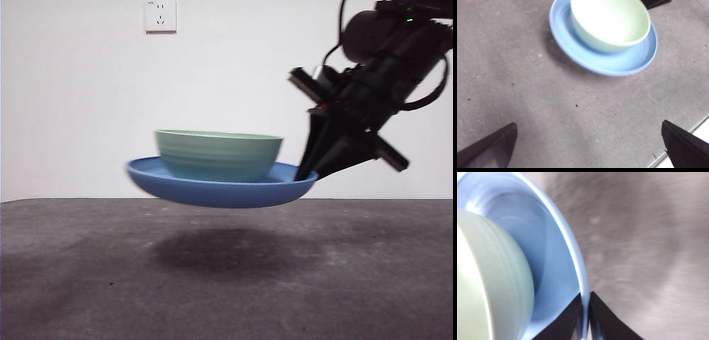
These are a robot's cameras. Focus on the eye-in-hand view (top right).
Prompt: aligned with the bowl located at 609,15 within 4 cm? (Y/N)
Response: N

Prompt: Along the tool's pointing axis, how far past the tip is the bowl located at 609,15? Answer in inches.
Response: 13.2 in

